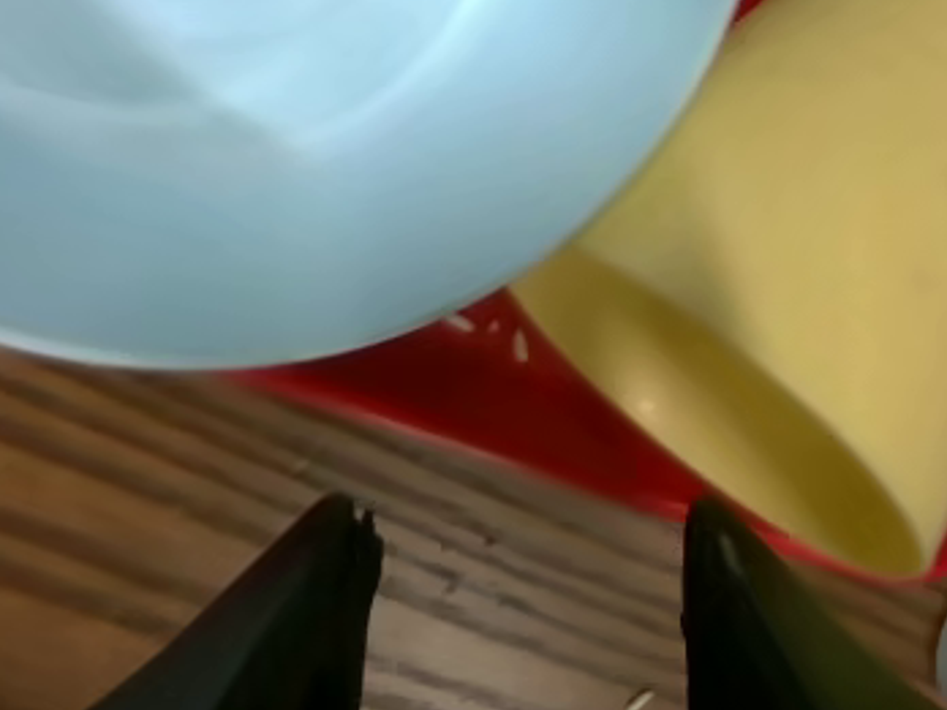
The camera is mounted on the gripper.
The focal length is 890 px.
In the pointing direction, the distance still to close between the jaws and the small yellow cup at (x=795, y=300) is 1.1 inches.
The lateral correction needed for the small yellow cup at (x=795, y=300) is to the right.
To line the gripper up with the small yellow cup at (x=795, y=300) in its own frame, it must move 0.6 inches up.
